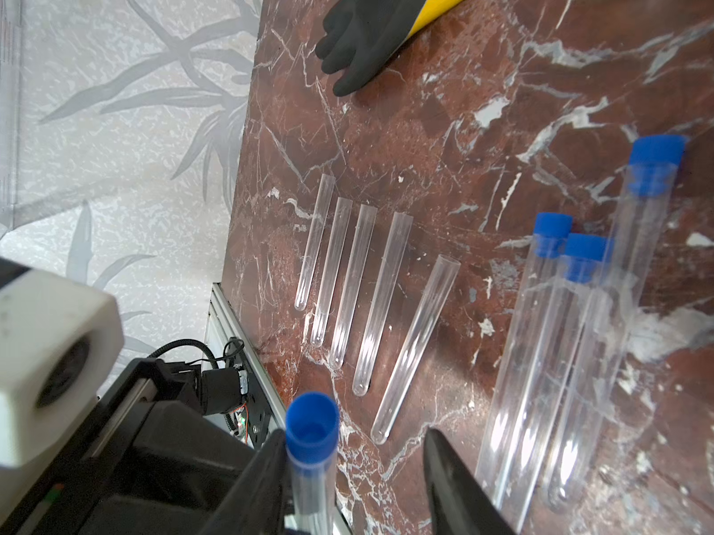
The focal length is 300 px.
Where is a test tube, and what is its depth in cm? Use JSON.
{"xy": [439, 285], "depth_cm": 20.6}
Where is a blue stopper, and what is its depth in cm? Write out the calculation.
Location: (311, 413)
Edge pixels: (286, 428), (338, 428)
Size in pixels = 338 - 286 = 52 px
Actual size ~ 1.5 cm
Depth = focal length * actual size / size in pixels = 300 * 1.5 / 52 = 8.7 cm
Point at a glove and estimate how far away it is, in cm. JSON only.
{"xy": [368, 26], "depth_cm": 24.8}
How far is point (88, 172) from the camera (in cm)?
54.6
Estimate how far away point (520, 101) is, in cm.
17.4
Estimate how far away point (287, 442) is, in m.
0.086
